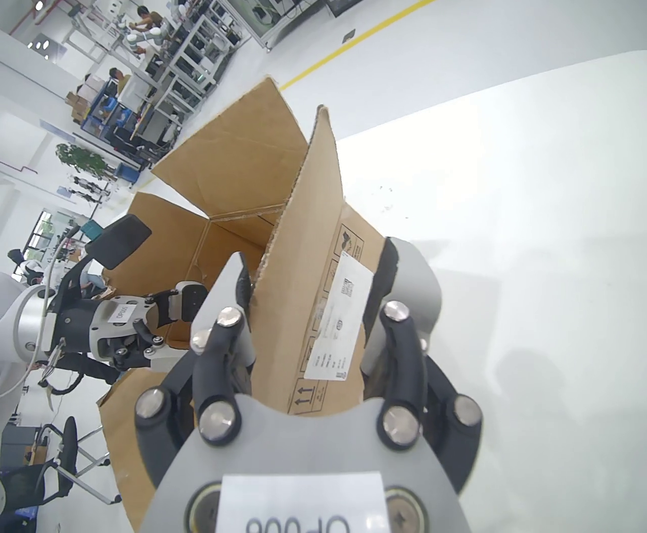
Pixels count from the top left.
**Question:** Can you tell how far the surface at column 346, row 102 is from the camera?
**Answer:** Around 162.5 centimeters

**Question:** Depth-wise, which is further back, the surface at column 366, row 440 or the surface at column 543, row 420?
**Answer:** The surface at column 543, row 420

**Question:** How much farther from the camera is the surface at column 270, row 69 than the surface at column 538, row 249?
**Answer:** Around 251.2 centimeters

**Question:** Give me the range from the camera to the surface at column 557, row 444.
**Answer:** Around 19.3 centimeters

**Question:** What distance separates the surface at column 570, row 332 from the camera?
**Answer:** Around 21.3 centimeters

